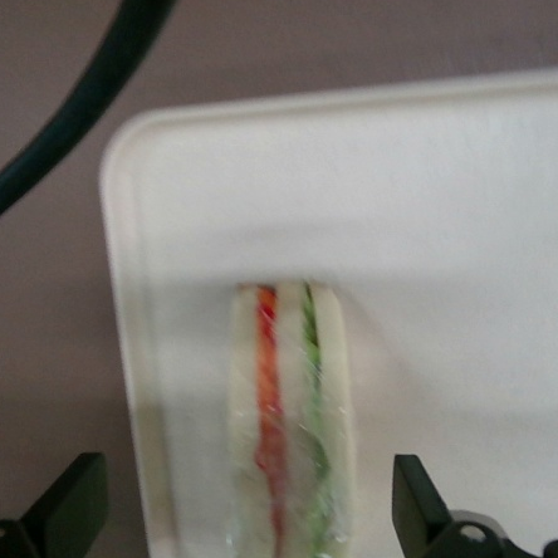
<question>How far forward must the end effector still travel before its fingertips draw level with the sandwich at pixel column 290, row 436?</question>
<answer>20 mm</answer>
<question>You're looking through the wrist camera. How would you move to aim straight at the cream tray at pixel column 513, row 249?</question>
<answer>108 mm to the right / 68 mm up</answer>
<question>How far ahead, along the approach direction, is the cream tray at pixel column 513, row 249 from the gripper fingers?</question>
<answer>55 mm</answer>
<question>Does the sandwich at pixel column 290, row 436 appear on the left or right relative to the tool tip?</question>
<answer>right</answer>
